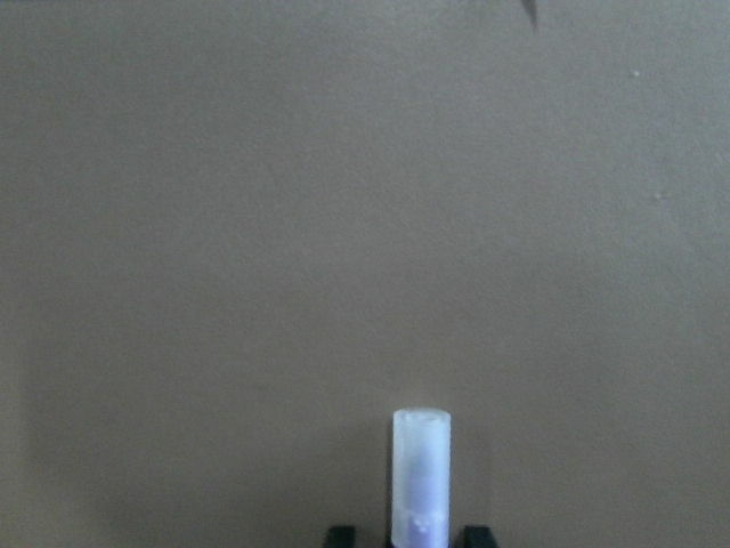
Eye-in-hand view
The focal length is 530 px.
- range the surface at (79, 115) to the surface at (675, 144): 17cm
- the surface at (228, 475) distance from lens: 15cm
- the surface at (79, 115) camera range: 14cm
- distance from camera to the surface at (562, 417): 16cm
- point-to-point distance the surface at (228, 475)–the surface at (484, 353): 8cm
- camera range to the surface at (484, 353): 15cm
